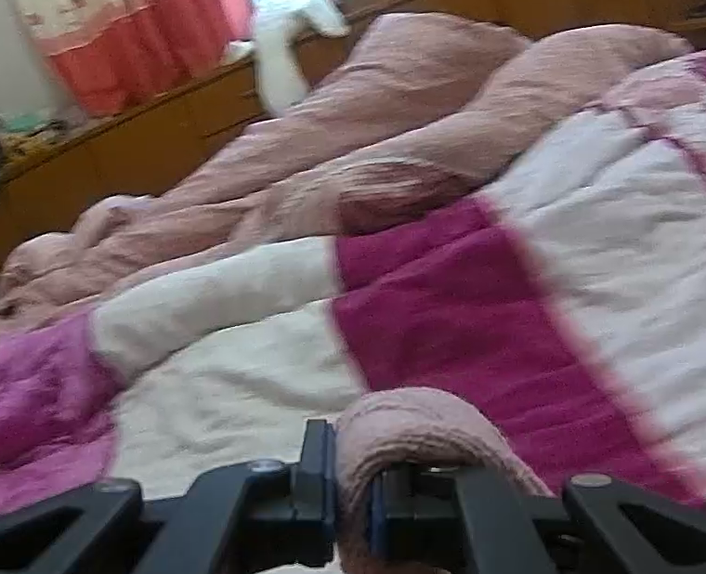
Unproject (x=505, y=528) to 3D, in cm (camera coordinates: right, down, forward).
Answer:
(1.8, 2.9, 7.8)

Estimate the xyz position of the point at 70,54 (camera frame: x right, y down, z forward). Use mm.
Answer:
(-1094, -897, 2406)

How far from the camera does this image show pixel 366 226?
0.777m

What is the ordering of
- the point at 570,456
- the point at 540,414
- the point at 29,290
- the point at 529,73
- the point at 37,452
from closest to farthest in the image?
1. the point at 570,456
2. the point at 540,414
3. the point at 37,452
4. the point at 529,73
5. the point at 29,290

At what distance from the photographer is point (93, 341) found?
72.9 cm

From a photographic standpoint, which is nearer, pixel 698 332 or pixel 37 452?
pixel 698 332

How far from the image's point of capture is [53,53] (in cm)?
238.7

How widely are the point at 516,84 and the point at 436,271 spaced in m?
0.443

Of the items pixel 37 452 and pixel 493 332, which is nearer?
pixel 493 332

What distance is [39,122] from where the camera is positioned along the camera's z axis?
8.169 ft

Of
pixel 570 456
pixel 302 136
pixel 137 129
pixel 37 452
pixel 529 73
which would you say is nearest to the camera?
pixel 570 456

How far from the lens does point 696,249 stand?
52.6cm

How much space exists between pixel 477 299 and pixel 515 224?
75mm

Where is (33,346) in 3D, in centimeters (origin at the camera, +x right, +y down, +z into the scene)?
(-39.4, 7.6, 78.8)

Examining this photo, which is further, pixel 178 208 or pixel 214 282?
pixel 178 208

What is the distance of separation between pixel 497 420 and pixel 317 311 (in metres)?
0.236

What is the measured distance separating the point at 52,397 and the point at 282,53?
168.2cm

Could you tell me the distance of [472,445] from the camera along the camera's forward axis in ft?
0.338

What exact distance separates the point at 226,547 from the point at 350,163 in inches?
29.02

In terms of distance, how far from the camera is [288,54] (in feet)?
7.088

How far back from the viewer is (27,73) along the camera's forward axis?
2533 mm

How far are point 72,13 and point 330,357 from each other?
7.752ft

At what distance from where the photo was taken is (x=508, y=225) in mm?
596
